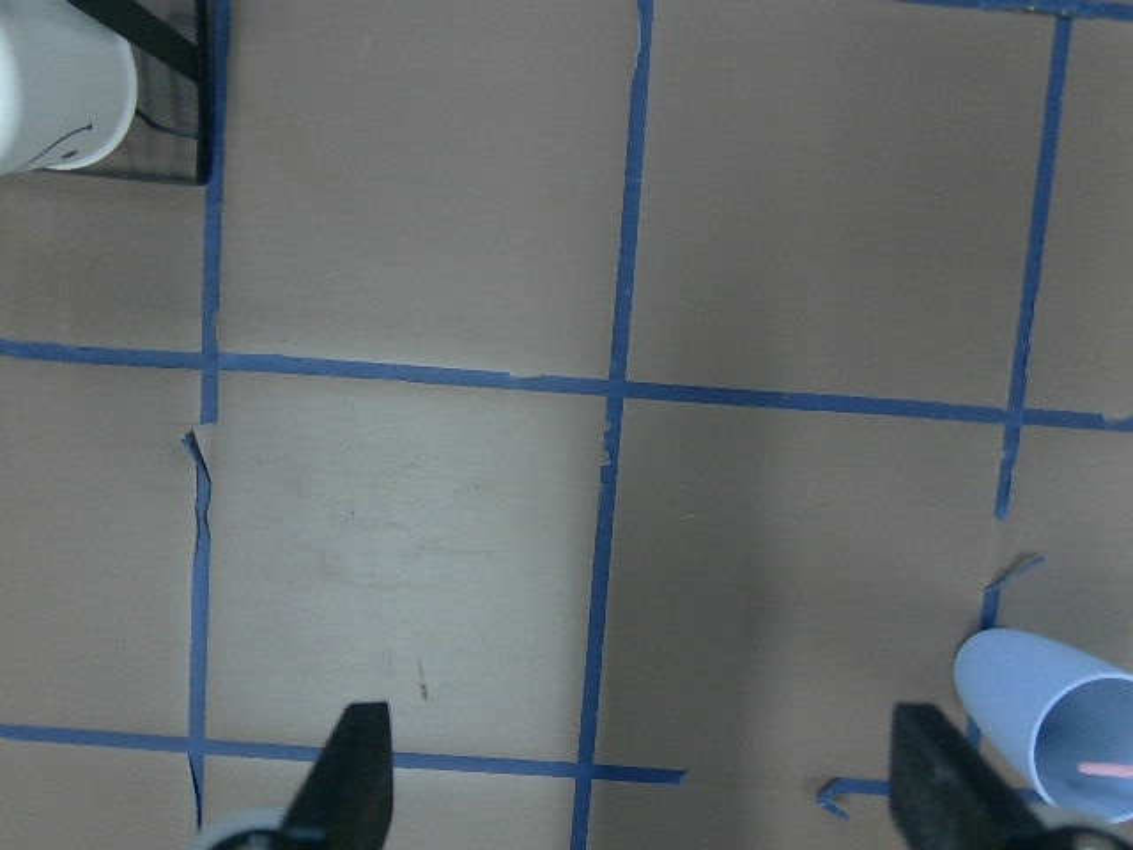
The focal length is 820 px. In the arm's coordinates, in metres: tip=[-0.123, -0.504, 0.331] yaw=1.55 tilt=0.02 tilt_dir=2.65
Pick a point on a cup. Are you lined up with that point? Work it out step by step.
Cup: at (1084, 703)
Going straight down, the gripper lands at: (586, 476)
Offset right in the image ≈ 0.280 m
Offset up in the image ≈ -0.128 m
Image right, in the arm's axes = (cos(yaw), sin(yaw)) = (cos(1.55), sin(1.55)) = (0.021, 1.000)
Image up, in the arm's axes = (-sin(yaw), cos(yaw)) = (-1.000, 0.021)
Move = offset right * image right + offset up * image up = 0.280 * (0.021, 1.000) + (-0.128) * (-1.000, 0.021) = (0.134, 0.277) m
Goal = tip + move = (-0.123, -0.504) + (0.134, 0.277) = (0.011, -0.227) m
Length of the move = sqrt(0.134^2 + 0.277^2) = 0.308 m
Lined up (within 0.02 m)? 0.308 >= 0.02, so no
